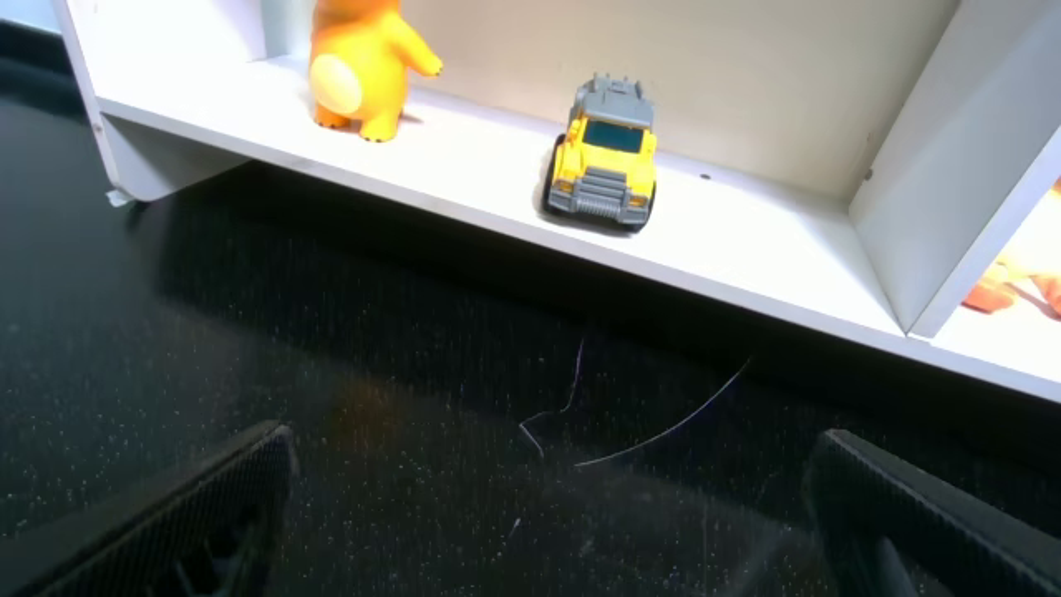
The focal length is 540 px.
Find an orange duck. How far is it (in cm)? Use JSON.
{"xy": [362, 65], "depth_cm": 34.4}
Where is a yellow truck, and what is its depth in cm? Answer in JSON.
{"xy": [605, 153], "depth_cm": 29.2}
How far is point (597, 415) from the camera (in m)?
0.321
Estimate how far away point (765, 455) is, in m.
0.314
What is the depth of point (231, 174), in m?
0.500
